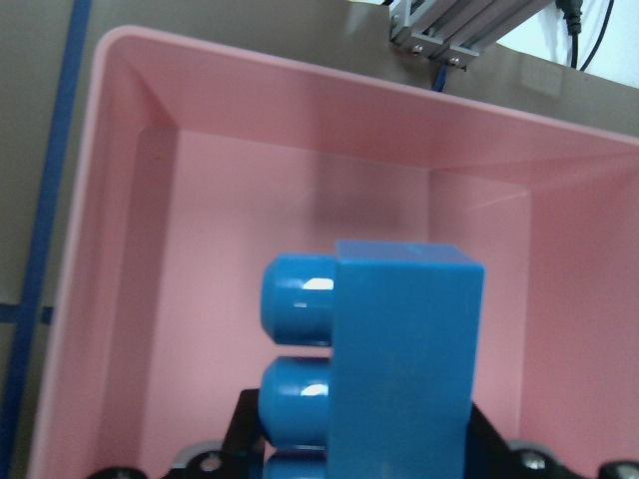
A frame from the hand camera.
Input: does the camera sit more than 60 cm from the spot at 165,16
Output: No
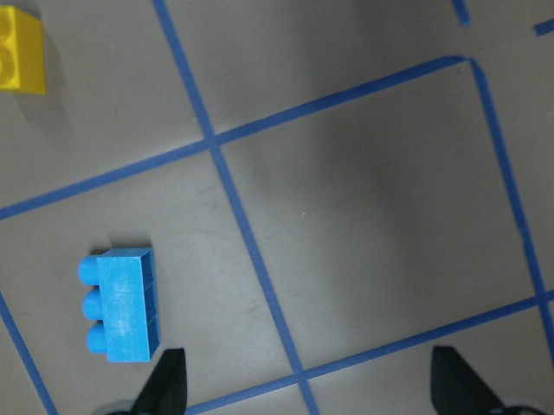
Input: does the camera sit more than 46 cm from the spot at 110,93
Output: No
